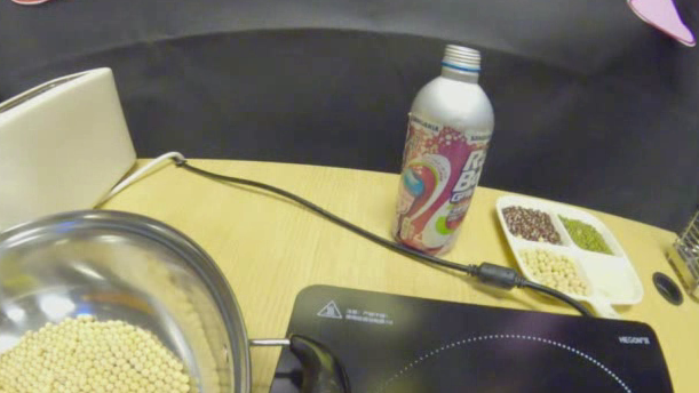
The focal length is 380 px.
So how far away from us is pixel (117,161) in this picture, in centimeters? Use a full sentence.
The picture puts pixel (117,161) at a depth of 38.5 centimeters.
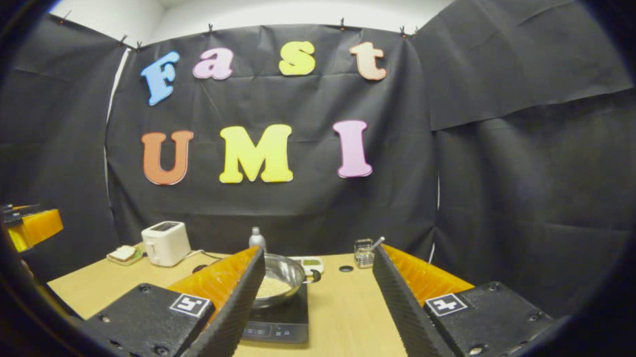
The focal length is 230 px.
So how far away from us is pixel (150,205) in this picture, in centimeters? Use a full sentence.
The picture puts pixel (150,205) at a depth of 89.7 centimeters.
